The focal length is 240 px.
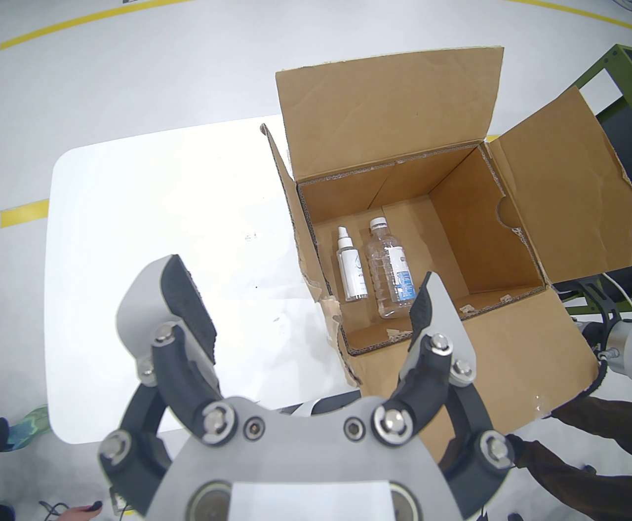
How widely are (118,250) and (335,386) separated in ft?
1.590

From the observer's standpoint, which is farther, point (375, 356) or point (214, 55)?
point (214, 55)

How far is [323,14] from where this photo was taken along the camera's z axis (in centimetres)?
144.0

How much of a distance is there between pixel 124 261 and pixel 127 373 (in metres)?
0.205

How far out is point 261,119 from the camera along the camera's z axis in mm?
522

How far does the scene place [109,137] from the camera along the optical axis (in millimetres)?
1165

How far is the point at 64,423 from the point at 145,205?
1.391 feet

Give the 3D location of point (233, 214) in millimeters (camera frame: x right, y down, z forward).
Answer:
(-149, -96, 472)

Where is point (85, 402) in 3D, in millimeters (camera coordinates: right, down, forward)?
(-391, 248, 383)

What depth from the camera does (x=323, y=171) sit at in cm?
32.1

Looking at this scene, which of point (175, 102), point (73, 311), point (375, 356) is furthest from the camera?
point (175, 102)

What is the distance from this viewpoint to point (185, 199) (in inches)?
18.64

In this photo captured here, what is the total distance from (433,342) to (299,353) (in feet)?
1.200

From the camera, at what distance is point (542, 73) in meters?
1.469

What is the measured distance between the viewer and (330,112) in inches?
10.86

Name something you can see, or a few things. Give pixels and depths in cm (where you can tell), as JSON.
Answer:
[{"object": "water bottle", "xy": [390, 272]}, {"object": "cardboard box", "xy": [494, 355], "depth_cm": 25.9}, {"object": "spray bottle", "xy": [351, 267], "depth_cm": 41.6}]

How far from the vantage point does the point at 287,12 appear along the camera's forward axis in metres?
1.430

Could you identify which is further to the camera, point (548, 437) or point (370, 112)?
point (548, 437)
